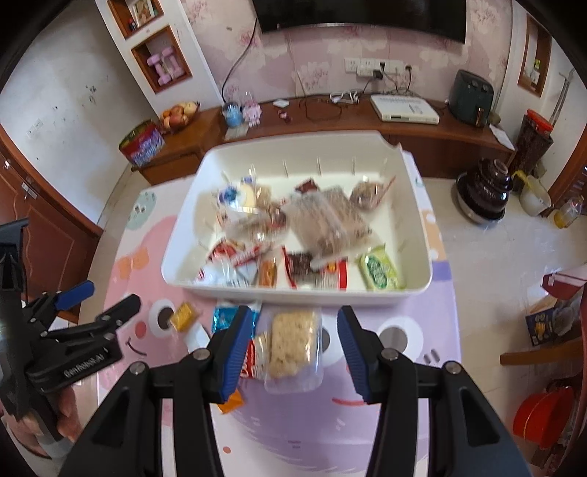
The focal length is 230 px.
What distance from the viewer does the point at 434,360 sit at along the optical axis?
0.22 meters

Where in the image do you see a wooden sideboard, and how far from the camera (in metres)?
(330, 117), 0.945 metres

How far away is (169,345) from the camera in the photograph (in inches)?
11.59

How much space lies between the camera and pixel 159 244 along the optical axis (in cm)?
38.8

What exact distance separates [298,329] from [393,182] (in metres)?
0.24

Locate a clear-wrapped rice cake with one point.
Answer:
(293, 341)

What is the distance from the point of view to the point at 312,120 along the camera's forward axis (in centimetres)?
95.7

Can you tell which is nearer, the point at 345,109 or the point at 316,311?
the point at 316,311

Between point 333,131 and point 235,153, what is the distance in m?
0.72

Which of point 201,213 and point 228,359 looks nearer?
point 228,359

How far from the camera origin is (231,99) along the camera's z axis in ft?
3.67

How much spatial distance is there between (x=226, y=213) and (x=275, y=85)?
3.850 feet

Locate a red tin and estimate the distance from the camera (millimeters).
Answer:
[143, 143], 819 millimeters

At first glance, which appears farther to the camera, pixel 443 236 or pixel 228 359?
pixel 443 236

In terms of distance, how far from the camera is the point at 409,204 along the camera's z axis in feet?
0.81

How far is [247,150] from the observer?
13.43 inches

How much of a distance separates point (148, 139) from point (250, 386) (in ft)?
3.75

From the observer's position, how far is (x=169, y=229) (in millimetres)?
399

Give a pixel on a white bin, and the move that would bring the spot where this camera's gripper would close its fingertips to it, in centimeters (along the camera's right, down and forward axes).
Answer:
(293, 295), offset (-0.2, 0.7, 9.5)

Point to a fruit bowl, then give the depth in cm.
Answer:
(180,113), 89.9 cm

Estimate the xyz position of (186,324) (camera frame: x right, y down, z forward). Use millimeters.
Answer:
(-158, 107, 293)

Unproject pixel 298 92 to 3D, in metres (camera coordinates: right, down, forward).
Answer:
(0.022, -0.941, 1.074)
